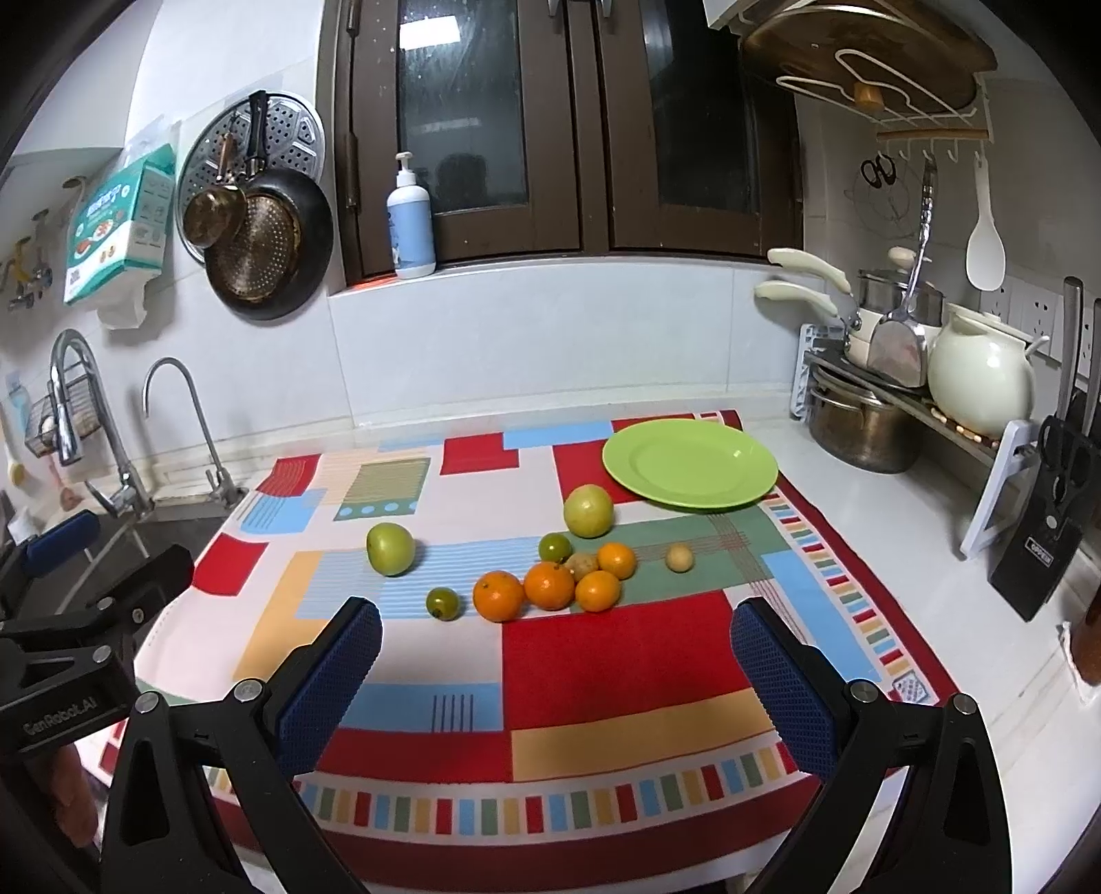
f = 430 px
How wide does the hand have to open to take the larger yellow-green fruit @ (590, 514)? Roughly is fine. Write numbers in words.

Five centimetres

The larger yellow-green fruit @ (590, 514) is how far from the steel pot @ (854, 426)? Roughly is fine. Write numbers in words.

Forty centimetres

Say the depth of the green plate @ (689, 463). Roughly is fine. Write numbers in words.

Fifty-two centimetres

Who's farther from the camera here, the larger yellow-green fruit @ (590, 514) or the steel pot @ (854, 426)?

The steel pot

